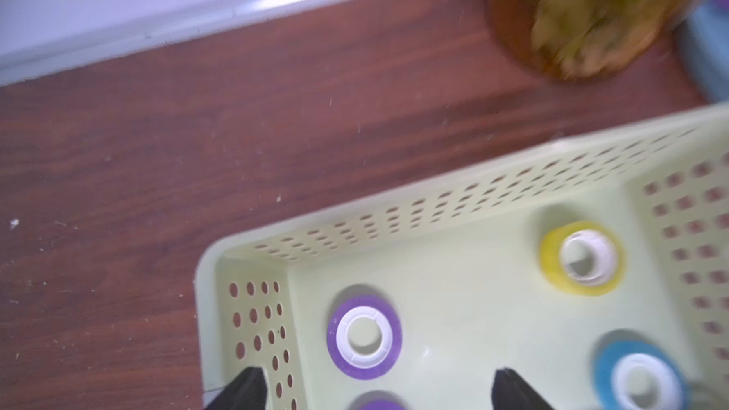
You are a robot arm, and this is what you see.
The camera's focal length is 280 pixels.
Q: From the camera's point of view, which way should the gripper move to get away from the blue roll at (624, 356), right or left?
A: Left.
Q: Exchanging the purple tape roll at (362, 366) with the yellow roll at (586, 235), does the purple tape roll at (362, 366) travel toward the image's left or right side?
A: Right.
Q: If a sheet were pulled sideways across the picture so it covered the purple tape roll at (362, 366) before the blue roll at (624, 356), which side would it come from, left or right?
A: Left.
